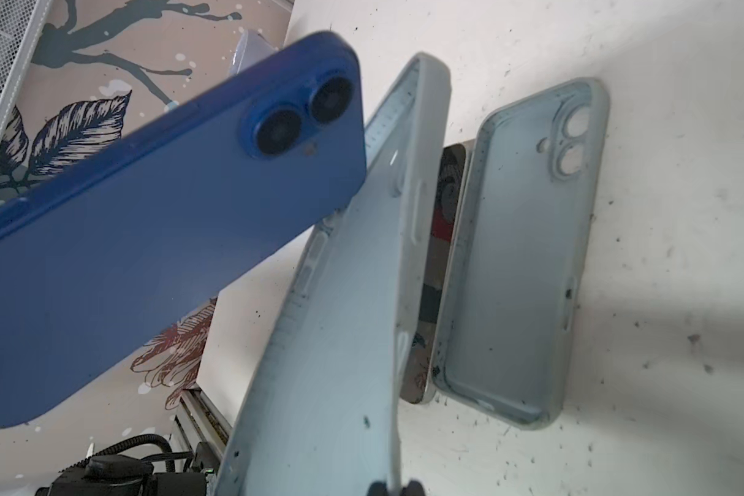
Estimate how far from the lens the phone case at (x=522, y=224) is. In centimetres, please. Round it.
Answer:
Approximately 21 cm.
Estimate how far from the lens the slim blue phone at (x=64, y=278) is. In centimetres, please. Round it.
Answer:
Approximately 10 cm.
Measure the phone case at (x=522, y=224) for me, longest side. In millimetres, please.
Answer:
Best guess, 155 mm.
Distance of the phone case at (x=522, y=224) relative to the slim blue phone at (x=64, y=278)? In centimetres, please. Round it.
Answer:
Somewhere around 18 cm.
